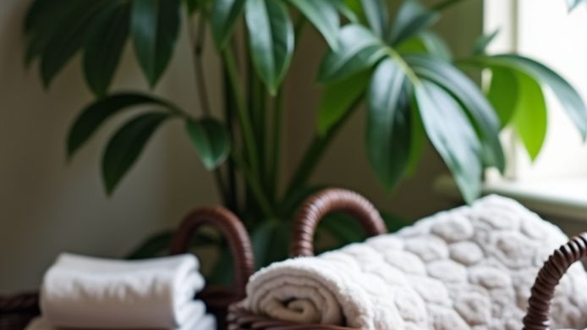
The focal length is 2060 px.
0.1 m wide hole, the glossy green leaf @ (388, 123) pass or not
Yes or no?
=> Yes.
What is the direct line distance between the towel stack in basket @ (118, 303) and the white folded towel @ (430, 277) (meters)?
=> About 0.4 m apart.
